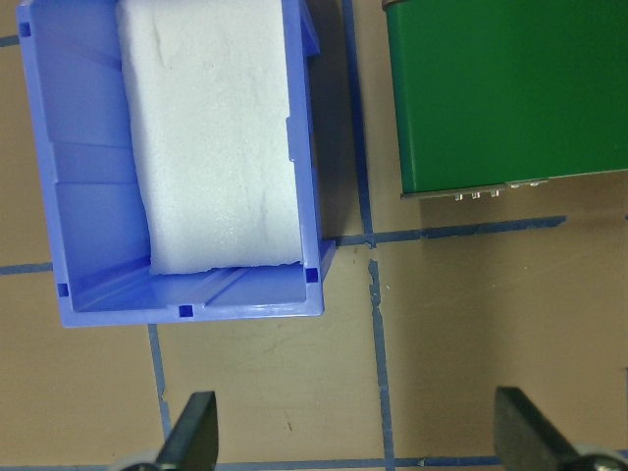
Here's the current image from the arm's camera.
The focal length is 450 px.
The estimated depth of the spot at 459,336 from the camera is 45.0cm.
In the real scene, the spot at 175,215 and the spot at 595,226 are separated by 39.4cm, point to point.
The range from the camera to the spot at 535,199 is 42.6cm.
Of the spot at 525,446 and the spot at 595,226, nearest the camera position is the spot at 525,446.
The spot at 525,446 lies at a distance from the spot at 459,336 of about 34.1cm.
Of the spot at 445,332 and the spot at 79,182, the one in front from the camera's view is the spot at 79,182.
The camera depth at the spot at 175,215 is 43.3cm.
